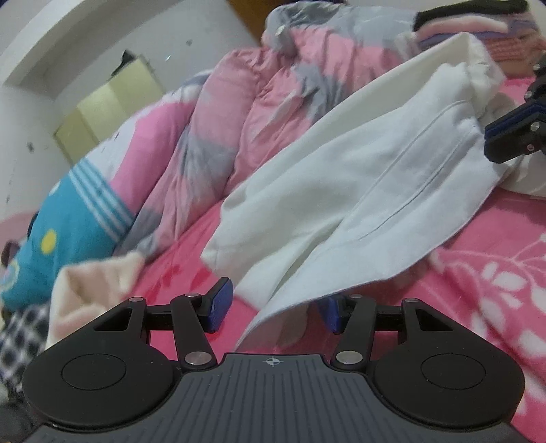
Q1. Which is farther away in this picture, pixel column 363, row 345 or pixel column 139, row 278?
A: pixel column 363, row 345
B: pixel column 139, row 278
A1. B

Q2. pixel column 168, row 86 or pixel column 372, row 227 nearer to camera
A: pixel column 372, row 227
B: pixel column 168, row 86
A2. A

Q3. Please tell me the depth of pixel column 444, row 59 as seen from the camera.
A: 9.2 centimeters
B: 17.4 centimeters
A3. B

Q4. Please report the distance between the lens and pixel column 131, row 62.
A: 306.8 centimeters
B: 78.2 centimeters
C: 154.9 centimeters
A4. C

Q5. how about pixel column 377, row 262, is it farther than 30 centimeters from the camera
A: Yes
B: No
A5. B

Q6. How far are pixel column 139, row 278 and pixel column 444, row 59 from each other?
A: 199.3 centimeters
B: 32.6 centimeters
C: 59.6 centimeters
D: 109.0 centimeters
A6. C

